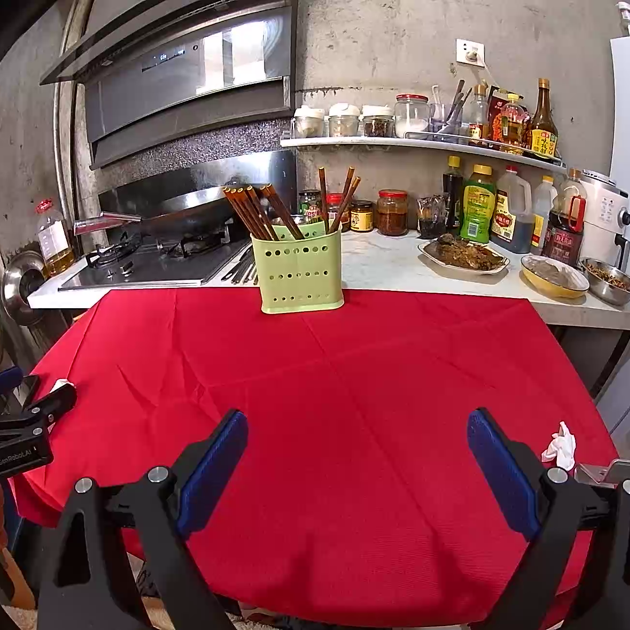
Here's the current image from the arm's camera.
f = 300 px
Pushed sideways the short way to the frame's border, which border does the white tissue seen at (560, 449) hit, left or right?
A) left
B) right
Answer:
B) right
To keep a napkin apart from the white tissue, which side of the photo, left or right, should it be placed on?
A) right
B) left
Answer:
B) left
